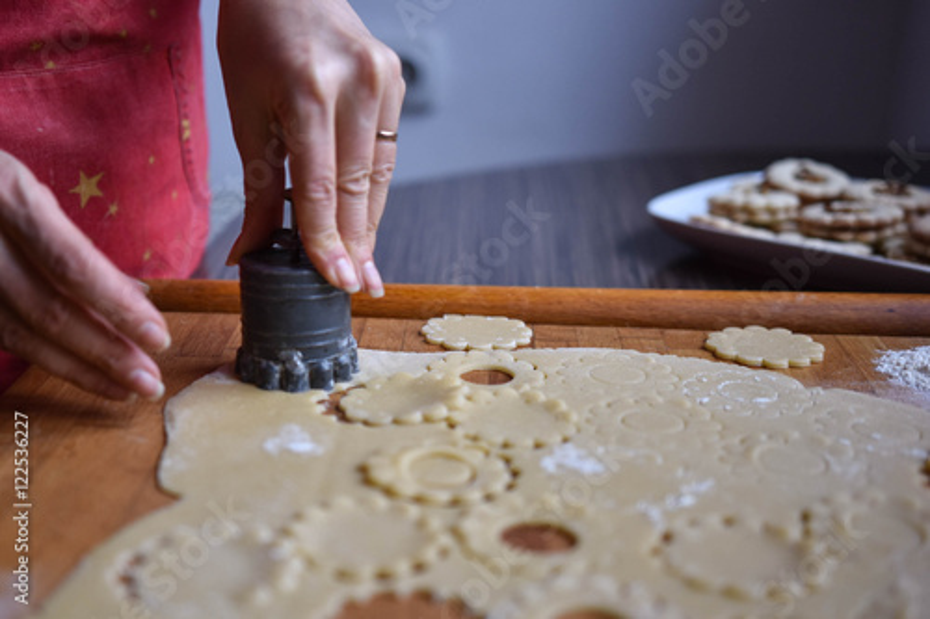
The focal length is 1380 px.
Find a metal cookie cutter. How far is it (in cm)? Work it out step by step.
Location: (292, 320)
Endpoints: (285, 194), (307, 389)
Size in pixels = √((307 − 285)² + (389 − 194)²) = 196 px
True size ≈ 7.2 cm
Depth = focal length × true size ÷ size in pixels = 1380 × 7.2 ÷ 196 = 50.7 cm
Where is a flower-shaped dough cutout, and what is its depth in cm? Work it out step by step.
Location: (365, 538)
Endpoints: (279, 538), (449, 539)
Size in pixels = √((449 − 279)² + (539 − 538)²) = 170 px
True size ≈ 5.2 cm
Depth = focal length × true size ÷ size in pixels = 1380 × 5.2 ÷ 170 = 42.2 cm
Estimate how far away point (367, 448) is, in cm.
47.0
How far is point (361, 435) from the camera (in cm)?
47.9
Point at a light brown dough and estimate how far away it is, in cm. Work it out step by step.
Location: (765, 348)
Endpoints: (705, 342), (823, 354)
Size in pixels = √((823 − 705)² + (354 − 342)²) = 119 px
True size ≈ 4.8 cm
Depth = focal length × true size ÷ size in pixels = 1380 × 4.8 ÷ 119 = 55.7 cm
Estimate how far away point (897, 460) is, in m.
0.47
